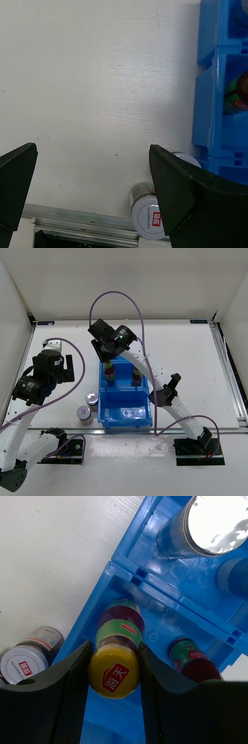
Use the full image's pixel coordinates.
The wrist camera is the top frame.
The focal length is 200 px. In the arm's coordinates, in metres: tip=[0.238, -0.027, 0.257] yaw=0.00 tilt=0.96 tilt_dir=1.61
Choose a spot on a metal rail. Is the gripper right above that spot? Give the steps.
Metal rail: at (81, 221)
Where the gripper would land: (104, 143)
Offset right in the picture ≈ -0.045 m
Offset up in the picture ≈ -0.157 m
Picture right, in the arm's axes = (cos(yaw), sin(yaw)) = (cos(0.00), sin(0.00)) = (1.000, 0.000)
Picture up, in the arm's axes = (-sin(yaw), cos(yaw)) = (0.000, 1.000)
Move = offset right · picture right + offset up · picture up = -0.045 · (1.000, 0.000) + (-0.157) · (0.000, 1.000) = (-0.045, -0.157) m
Goal = tip + move = (0.238, -0.027) + (-0.045, -0.157) = (0.193, -0.184) m
Length of the move = √((-0.045)² + (-0.157)²) = 0.163 m
Lined up (within 0.02 m)? 0.163 ≥ 0.02, so no
